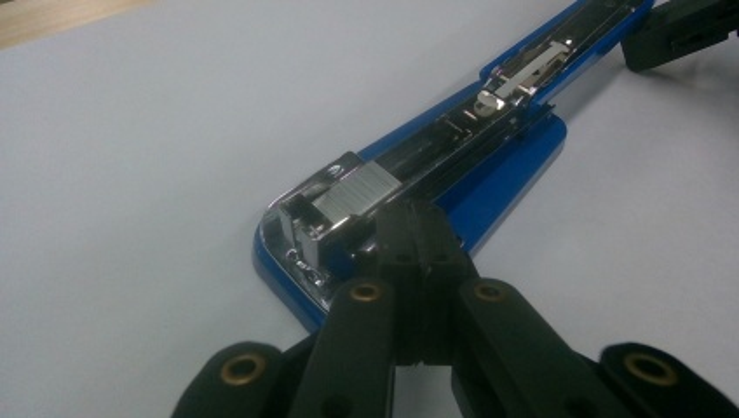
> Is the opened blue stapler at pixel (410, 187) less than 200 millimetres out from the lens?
yes
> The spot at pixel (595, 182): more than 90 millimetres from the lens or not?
yes
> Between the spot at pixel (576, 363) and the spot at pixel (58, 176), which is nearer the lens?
spot at pixel (576, 363)
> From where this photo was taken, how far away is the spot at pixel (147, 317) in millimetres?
114
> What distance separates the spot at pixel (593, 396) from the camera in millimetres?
48
